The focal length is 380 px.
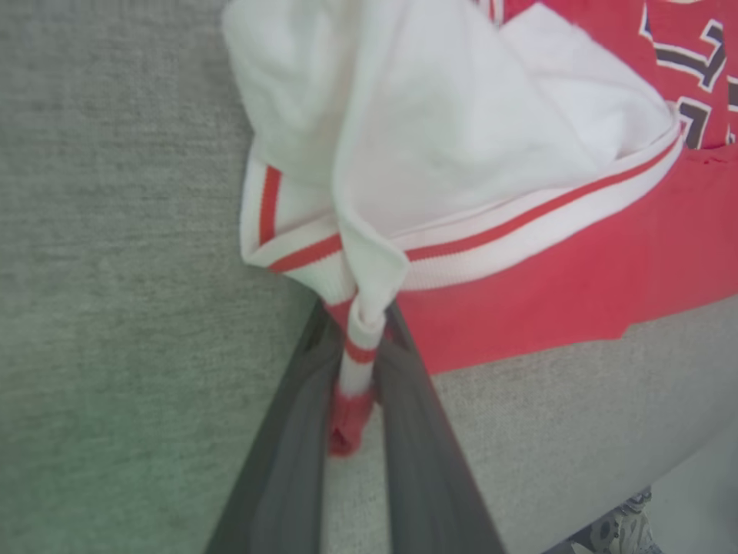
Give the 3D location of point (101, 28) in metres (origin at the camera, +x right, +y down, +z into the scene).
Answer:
(-0.057, -0.053, 0.077)

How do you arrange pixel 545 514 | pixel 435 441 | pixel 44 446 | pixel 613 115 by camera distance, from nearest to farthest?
pixel 435 441, pixel 44 446, pixel 613 115, pixel 545 514

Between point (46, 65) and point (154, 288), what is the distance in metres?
0.05

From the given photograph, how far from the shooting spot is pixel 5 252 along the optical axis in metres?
0.08

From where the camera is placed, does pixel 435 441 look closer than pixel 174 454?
Yes

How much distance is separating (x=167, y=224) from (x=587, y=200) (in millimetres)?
121

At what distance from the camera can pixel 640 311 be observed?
0.17 m

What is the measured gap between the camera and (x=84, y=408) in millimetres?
85

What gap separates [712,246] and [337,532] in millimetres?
212

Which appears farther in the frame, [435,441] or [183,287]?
[183,287]

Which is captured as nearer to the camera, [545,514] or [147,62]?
[147,62]

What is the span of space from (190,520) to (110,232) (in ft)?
0.25

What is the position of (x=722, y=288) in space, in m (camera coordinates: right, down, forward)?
(0.189, 0.007, 0.194)

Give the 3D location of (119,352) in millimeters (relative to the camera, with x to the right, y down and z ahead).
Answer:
(-57, 17, 86)

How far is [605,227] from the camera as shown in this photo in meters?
0.14

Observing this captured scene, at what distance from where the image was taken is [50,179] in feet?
0.25

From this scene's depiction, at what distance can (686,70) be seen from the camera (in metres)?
0.15

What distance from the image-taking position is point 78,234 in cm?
8.0

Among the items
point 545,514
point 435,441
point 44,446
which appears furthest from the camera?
point 545,514

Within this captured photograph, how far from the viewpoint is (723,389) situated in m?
0.23

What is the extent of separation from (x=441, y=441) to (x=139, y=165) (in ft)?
0.28

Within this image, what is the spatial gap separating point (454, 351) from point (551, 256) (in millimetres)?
48

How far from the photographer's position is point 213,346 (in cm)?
9.5
